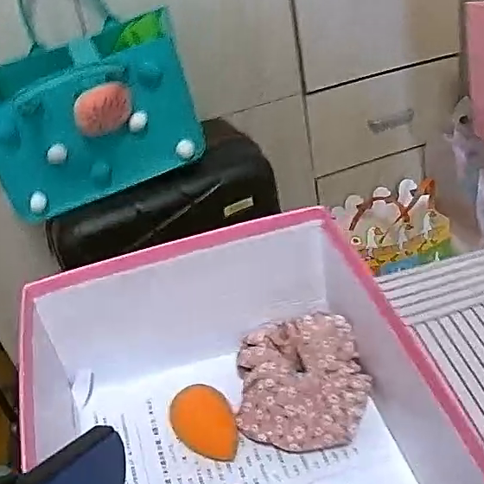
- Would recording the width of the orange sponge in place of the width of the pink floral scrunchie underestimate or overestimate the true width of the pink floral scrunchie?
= underestimate
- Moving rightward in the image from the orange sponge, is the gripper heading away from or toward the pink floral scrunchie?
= toward
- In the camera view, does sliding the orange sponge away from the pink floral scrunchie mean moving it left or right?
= left
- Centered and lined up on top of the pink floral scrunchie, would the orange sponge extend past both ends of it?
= no
